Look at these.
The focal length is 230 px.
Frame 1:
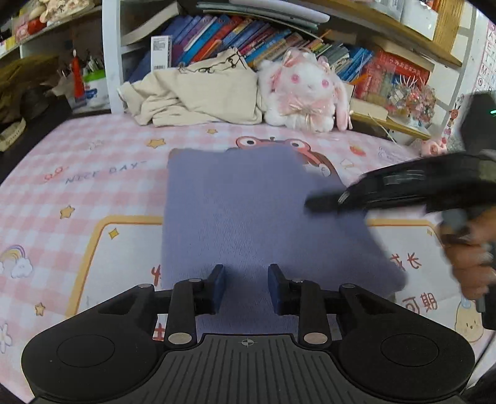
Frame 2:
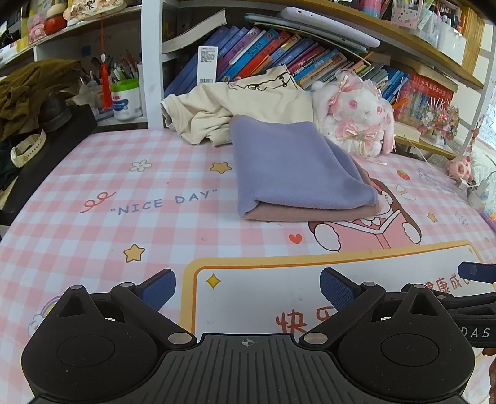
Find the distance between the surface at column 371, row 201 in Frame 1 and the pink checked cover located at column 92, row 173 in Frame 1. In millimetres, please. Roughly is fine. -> roughly 373 mm
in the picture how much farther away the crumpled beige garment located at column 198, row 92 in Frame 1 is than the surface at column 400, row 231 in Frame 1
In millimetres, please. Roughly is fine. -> roughly 149 mm
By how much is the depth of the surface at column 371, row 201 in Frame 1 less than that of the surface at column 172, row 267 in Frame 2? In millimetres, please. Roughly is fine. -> 101 mm
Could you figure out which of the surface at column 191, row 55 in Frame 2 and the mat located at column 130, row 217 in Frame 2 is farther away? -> the surface at column 191, row 55 in Frame 2
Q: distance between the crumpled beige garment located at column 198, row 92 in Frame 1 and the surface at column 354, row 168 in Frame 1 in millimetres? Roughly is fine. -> roughly 349 mm
